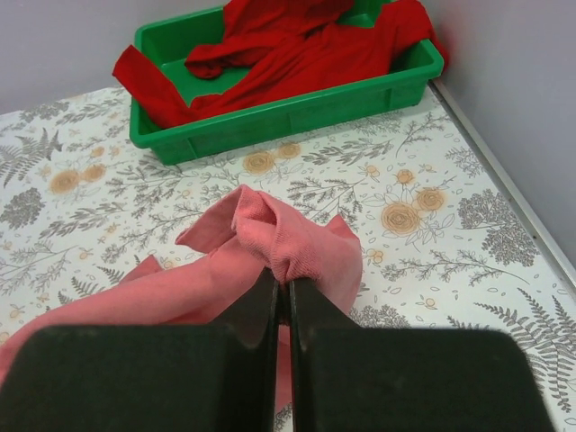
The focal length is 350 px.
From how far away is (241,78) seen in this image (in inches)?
20.37

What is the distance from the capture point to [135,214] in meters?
0.42

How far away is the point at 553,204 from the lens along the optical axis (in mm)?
352

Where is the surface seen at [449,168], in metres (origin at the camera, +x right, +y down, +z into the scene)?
(0.183, -0.058, 0.400)

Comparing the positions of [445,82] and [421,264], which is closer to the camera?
[421,264]

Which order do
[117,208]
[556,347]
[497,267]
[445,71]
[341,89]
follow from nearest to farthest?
[556,347], [497,267], [341,89], [117,208], [445,71]

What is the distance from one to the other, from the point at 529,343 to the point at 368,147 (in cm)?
25.8

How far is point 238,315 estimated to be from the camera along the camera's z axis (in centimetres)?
8.6

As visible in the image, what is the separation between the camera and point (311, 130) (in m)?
0.46

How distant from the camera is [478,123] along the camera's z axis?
43.6cm

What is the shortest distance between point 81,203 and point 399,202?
15.16 inches

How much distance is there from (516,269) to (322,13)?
435mm

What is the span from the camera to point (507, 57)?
369 millimetres

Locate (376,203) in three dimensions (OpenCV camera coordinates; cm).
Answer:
(9.7, -1.8, 38.8)

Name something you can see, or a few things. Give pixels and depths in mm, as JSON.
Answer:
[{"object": "pink t-shirt", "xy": [297, 247], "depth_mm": 119}]

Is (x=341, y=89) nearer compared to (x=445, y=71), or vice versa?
(x=341, y=89)

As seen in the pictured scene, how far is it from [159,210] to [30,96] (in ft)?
1.19

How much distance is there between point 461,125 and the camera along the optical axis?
17.37 inches
